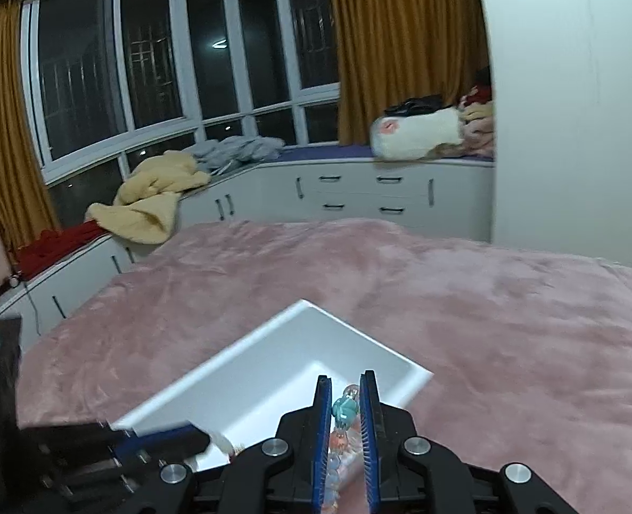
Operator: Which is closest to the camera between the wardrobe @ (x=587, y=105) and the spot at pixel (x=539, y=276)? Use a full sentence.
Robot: In this photo, of the wardrobe @ (x=587, y=105) and the spot at pixel (x=539, y=276), the one closer to the camera is the spot at pixel (x=539, y=276).
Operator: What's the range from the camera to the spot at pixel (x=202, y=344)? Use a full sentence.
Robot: Along the camera's viewing axis, the spot at pixel (x=202, y=344) is 485 mm out.
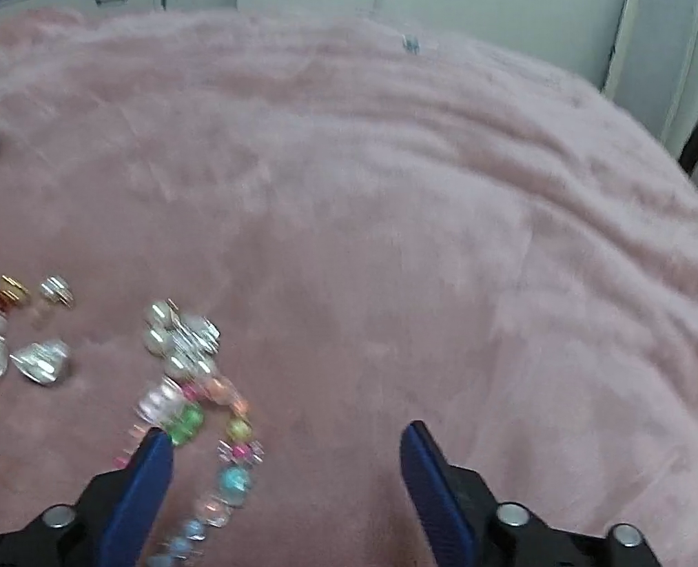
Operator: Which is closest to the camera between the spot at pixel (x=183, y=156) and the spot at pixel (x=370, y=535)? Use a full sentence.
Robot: In this photo, of the spot at pixel (x=183, y=156) and the spot at pixel (x=370, y=535), the one closer to the camera is the spot at pixel (x=370, y=535).
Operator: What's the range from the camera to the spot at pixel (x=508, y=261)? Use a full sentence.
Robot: Along the camera's viewing axis, the spot at pixel (x=508, y=261) is 230 mm out.
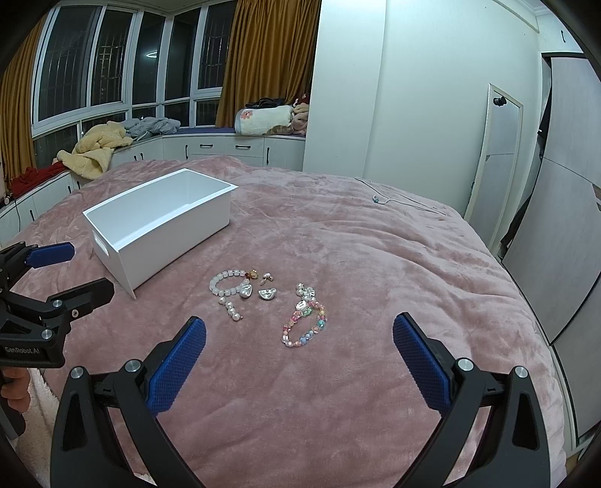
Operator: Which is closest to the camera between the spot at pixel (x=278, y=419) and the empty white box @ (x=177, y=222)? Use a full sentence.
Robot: In this photo, of the spot at pixel (x=278, y=419) and the empty white box @ (x=177, y=222), the one closer to the camera is the spot at pixel (x=278, y=419).
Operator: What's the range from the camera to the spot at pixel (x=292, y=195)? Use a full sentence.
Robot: Along the camera's viewing axis, the spot at pixel (x=292, y=195) is 693 mm out.
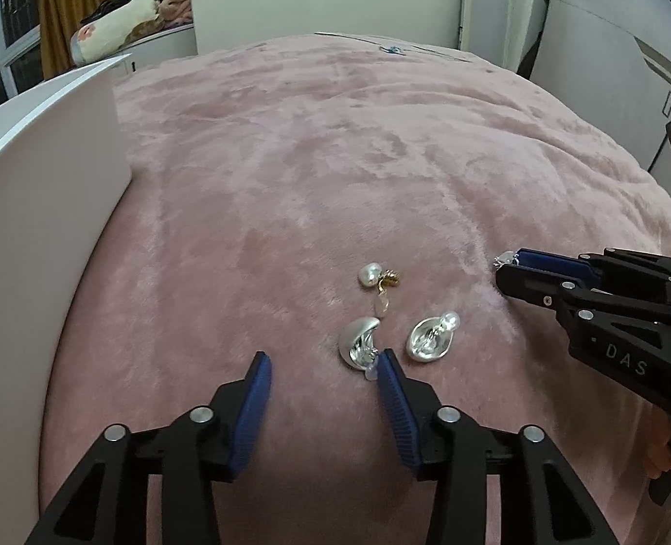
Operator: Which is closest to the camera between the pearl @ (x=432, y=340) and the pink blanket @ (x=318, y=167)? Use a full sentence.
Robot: In this photo, of the pearl @ (x=432, y=340) and the pink blanket @ (x=318, y=167), the one closer to the camera is the pearl.
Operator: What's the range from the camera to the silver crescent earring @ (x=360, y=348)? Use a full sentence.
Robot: Along the camera's viewing axis, the silver crescent earring @ (x=360, y=348) is 126 mm out.
